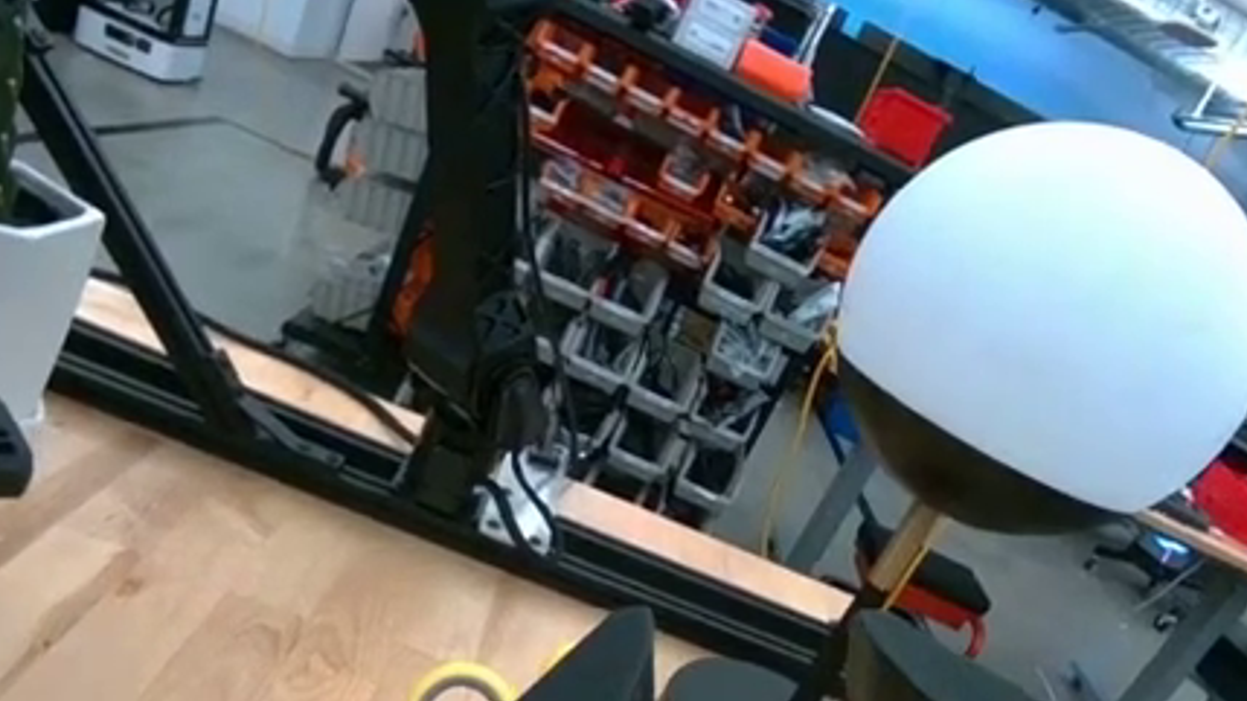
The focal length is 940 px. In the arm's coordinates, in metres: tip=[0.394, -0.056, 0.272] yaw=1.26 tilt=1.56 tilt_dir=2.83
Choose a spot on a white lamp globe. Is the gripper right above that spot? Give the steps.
White lamp globe: pixel (1053, 315)
Where the gripper would land: below the image
Gap right in the image ≈ 0.153 m
Gap up in the image ≈ 0.303 m
Image right, in the arm's axes = (cos(yaw), sin(yaw)) = (cos(1.26), sin(1.26)) = (0.306, 0.952)
Image up, in the arm's axes = (-sin(yaw), cos(yaw)) = (-0.952, 0.306)
Move = gap right × image right + gap up × image up = 0.153 × (0.306, 0.952) + 0.303 × (-0.952, 0.306) = (-0.242, 0.238) m
Goal = tip + move = (0.394, -0.056) + (-0.242, 0.238) = (0.152, 0.182) m
Distance to move = √((-0.242)² + 0.238²) = 0.339 m
Lined up (within 0.02 m)? 0.339 ≥ 0.02, so no
